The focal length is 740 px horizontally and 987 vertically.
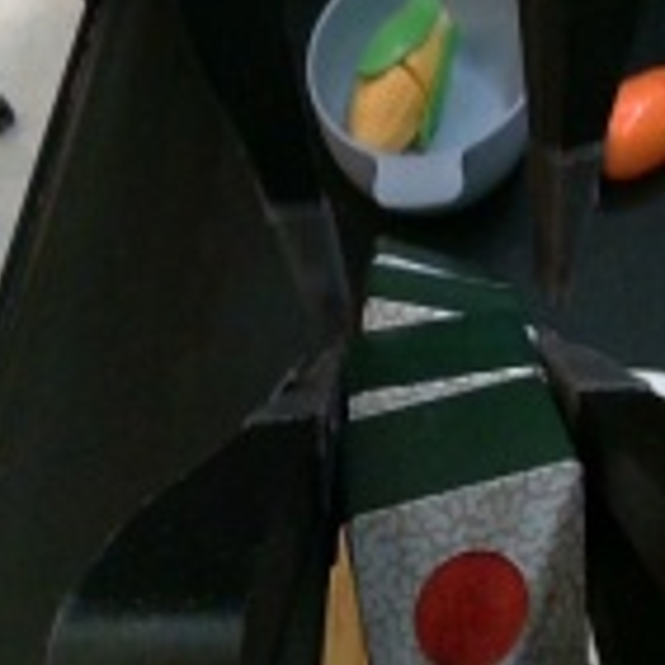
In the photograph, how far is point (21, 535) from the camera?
37.0cm

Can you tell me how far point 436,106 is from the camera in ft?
1.337

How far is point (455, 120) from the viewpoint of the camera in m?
0.421

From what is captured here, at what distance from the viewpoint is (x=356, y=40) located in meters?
0.432

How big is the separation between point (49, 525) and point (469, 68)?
11.50 inches

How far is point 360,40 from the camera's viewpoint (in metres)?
0.434

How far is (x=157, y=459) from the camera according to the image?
0.373 meters

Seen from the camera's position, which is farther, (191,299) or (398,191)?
(191,299)

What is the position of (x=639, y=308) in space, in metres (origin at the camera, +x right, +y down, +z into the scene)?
(0.149, -0.009, 0.348)

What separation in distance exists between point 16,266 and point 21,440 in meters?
0.102

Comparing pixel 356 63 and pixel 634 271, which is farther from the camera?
pixel 356 63

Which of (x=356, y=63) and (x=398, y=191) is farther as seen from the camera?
(x=356, y=63)

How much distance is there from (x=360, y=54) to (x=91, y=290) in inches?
7.29

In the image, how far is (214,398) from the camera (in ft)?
1.253

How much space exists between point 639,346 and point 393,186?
13.0 cm

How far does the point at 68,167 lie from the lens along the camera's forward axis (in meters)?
0.495

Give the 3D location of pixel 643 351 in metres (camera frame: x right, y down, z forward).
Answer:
(0.147, 0.007, 0.337)

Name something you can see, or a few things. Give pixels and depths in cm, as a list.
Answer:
- grey bowl (426,68): 40.2 cm
